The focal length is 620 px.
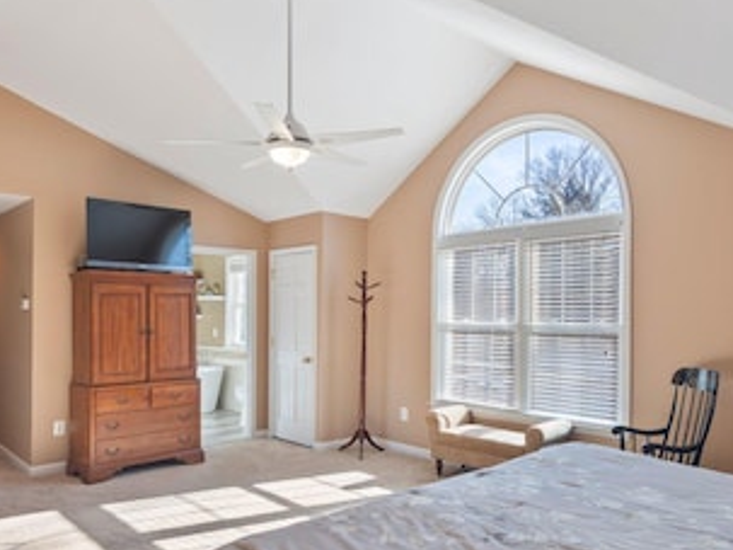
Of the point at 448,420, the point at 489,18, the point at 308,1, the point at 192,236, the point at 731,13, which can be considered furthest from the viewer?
the point at 192,236

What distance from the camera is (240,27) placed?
13.3ft

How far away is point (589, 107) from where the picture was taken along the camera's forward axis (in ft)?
15.1

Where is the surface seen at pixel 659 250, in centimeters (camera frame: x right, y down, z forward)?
(198, -15, 421)

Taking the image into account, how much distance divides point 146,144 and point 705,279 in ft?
14.5

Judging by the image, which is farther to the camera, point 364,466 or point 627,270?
point 364,466

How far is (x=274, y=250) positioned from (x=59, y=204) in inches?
82.2

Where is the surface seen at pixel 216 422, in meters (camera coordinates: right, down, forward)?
(-1.80, 1.79, 7.41)

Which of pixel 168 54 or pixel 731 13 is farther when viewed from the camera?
pixel 168 54

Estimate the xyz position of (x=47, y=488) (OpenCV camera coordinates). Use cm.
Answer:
(-240, 161, 461)

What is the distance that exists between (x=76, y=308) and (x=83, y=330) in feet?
0.81

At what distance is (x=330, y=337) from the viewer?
19.7 ft

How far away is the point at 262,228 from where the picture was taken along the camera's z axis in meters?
6.61

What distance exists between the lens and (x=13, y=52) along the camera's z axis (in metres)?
4.53

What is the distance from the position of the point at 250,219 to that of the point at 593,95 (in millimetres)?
3524

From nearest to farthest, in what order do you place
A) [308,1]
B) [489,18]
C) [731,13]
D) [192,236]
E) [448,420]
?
1. [731,13]
2. [489,18]
3. [308,1]
4. [448,420]
5. [192,236]

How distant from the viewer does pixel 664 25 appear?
251 cm

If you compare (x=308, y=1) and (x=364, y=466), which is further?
(x=364, y=466)

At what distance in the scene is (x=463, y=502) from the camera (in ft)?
6.82

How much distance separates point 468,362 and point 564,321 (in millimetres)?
991

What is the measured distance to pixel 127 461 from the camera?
496cm

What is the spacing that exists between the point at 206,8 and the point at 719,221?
3449 millimetres

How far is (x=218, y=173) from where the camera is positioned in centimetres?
565
